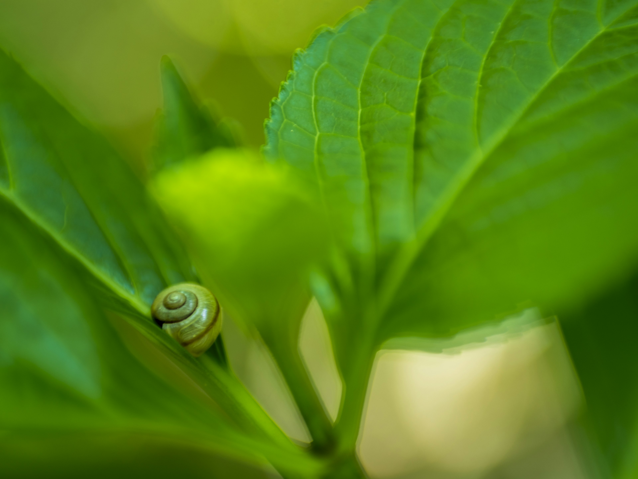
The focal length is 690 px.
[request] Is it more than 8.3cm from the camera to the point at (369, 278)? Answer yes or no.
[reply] Yes
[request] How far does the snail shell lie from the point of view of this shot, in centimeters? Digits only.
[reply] 18.2
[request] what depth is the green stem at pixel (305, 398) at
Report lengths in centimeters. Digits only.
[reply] 16.5
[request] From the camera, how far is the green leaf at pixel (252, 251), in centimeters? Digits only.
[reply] 15.8
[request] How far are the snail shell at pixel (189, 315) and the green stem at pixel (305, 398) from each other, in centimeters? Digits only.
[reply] 3.9
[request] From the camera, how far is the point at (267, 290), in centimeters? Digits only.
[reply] 16.8
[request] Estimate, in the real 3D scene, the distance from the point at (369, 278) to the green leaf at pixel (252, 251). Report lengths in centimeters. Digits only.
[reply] 3.3
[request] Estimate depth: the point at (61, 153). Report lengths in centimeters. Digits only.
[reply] 17.5
